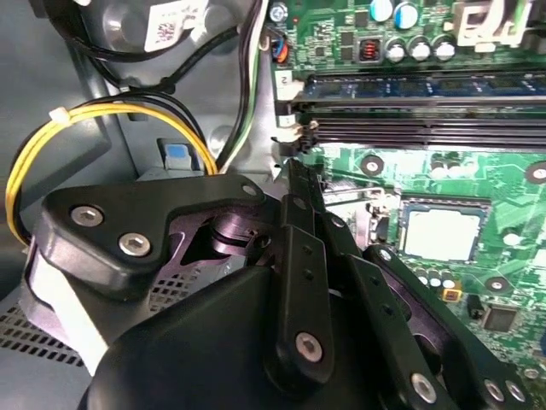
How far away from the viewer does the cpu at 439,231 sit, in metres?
0.179 m
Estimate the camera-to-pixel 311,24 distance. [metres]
0.145 m
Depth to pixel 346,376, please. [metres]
0.070 m
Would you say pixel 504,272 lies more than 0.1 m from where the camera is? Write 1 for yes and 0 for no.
1
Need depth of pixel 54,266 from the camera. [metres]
0.068 m
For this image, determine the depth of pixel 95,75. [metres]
0.197 m
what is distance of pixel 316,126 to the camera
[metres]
0.166 m
